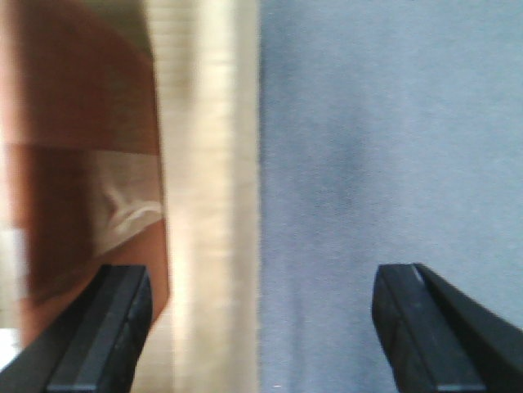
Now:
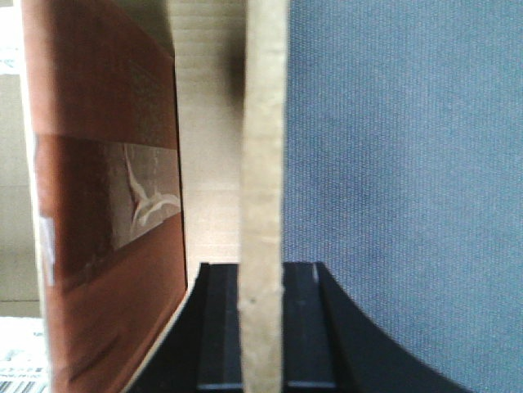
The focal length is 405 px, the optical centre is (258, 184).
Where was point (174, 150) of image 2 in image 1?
[155, 156]
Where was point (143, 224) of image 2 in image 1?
[121, 232]
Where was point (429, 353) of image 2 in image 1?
hidden
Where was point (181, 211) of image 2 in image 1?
[163, 218]
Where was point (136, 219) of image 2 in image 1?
[113, 228]
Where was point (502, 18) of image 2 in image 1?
[480, 22]
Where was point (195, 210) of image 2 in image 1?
[179, 217]
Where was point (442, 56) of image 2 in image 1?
[421, 61]
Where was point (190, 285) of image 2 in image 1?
[173, 292]
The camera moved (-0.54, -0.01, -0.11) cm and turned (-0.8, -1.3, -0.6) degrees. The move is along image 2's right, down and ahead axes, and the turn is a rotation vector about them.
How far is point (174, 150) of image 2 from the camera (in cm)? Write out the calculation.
Match in image 1: (155, 156)
Lens distortion: small
With the camera's turn undone = (155, 156) rotated by (0.8, 1.3, 0.6) degrees = (165, 149)
Disparity in x = 165 - 174 = -9 px, too small to triangulate
Estimated depth ≈ 24.6 cm
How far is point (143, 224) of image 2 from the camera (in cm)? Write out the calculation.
Match in image 1: (121, 232)
Lens distortion: small
With the camera's turn undone = (121, 232) rotated by (0.8, 1.3, 0.6) degrees = (131, 225)
Disparity in x = 131 - 143 = -12 px
Pixels from centre = 131 - 258 = -127 px
Depth = (focal length · move right - pixels from centre · move ahead) / disparity = (405 · (-0.54) - (-127) · (-0.11)) / (-12) = (-218.7 - 13.97) / (-12) = -232.67 / (-12) = 19.4 cm
